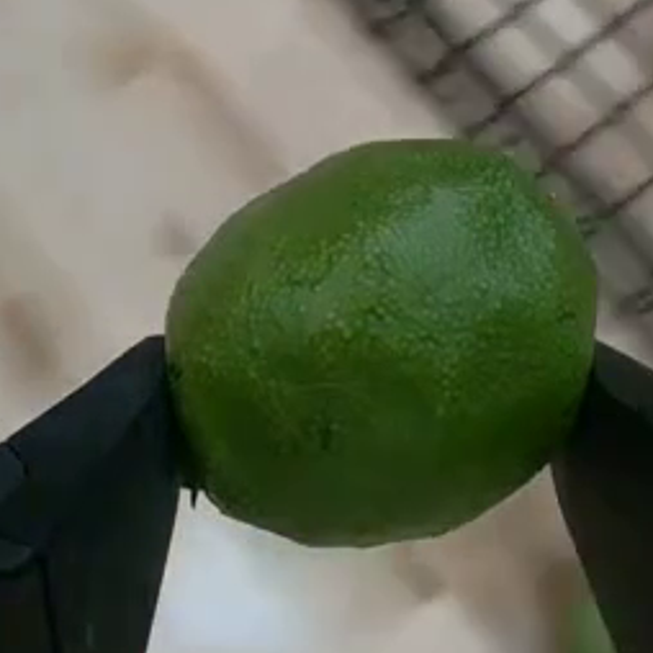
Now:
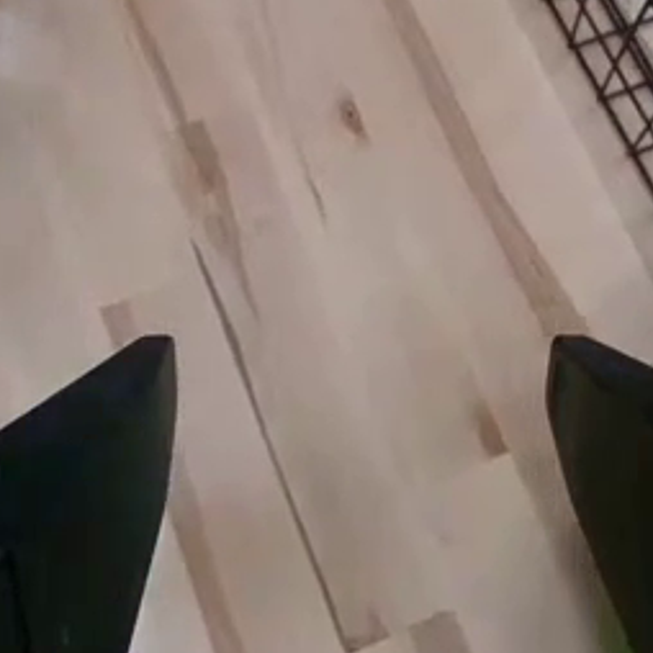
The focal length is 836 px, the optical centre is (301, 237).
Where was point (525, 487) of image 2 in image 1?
[475, 629]
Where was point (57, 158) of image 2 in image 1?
out of view
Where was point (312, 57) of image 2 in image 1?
[123, 183]
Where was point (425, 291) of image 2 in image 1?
hidden
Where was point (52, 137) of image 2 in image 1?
out of view
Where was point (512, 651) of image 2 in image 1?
out of view
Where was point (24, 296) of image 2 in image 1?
out of view
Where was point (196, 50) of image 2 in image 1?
out of view
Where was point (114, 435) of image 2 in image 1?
on the gripper
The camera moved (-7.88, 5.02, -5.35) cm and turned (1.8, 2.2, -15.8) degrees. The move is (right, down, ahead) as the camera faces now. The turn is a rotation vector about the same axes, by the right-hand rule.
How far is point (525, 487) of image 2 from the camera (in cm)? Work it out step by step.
In image 1: (475, 629)
Lens distortion: small
With the camera's turn undone = (475, 629) rotated by (-1.8, -2.2, 15.8) degrees = (327, 688)
Shift in y = 688 - 487 = 201 px
Pixels from centre = 688 - 237 = 451 px
Depth = (focal length * move down - pixels from centre * move ahead) / shift = (836 * 5.02 - 451 * (-5.35)) / 201 = (4196.72 - (-2412.85)) / 201 = 6609.57 / 201 = 32.9 cm
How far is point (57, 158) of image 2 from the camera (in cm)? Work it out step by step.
In image 1: out of view, so can't triangulate
Depth by eye ≈ 35.3 cm
